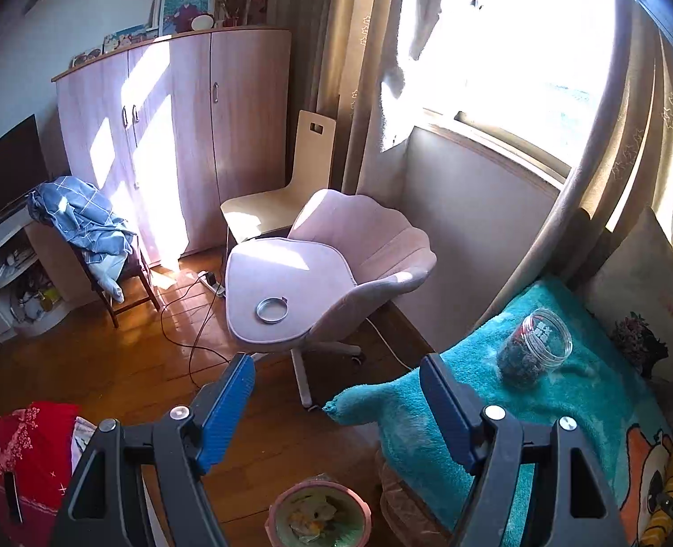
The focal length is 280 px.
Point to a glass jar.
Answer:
(533,349)

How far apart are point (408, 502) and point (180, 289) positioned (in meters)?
1.439

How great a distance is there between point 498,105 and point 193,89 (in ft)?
3.966

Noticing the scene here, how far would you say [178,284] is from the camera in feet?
4.436

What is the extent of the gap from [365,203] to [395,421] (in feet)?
2.504

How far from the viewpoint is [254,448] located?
811 millimetres

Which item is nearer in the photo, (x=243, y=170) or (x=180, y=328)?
(x=180, y=328)

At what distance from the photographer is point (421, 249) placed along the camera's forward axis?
0.798 m

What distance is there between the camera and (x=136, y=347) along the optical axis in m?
1.020

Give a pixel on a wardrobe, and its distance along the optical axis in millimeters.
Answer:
(179,131), 995 millimeters

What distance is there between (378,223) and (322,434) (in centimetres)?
78.0

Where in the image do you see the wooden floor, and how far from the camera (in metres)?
(116, 367), 0.919 metres

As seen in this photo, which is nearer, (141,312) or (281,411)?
(281,411)

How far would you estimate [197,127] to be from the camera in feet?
3.400

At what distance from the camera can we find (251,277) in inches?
31.90

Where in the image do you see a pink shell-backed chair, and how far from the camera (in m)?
[330, 269], 0.876 m

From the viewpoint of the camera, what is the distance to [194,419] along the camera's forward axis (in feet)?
0.222

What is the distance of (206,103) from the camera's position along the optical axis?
0.981m

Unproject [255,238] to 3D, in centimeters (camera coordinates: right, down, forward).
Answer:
(-32.4, -14.2, 105.4)

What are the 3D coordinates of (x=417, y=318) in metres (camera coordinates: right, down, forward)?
(0.346, 0.188, 1.119)
